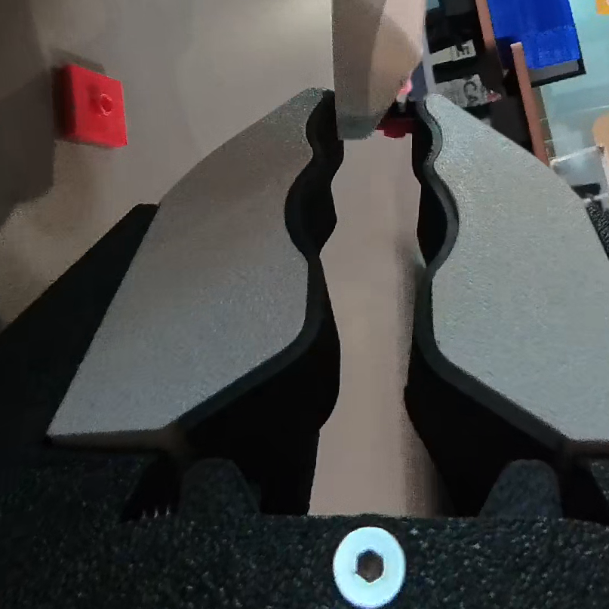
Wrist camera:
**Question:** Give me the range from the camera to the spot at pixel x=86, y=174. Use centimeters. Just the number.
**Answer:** 13.7

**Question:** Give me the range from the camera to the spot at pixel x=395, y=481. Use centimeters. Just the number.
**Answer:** 31.4

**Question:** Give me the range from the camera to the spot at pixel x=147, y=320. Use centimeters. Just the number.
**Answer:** 8.1

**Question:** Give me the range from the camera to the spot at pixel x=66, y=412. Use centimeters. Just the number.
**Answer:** 7.3

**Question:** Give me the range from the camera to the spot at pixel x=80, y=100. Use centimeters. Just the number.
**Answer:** 13.1

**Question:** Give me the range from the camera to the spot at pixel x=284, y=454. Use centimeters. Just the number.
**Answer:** 8.3

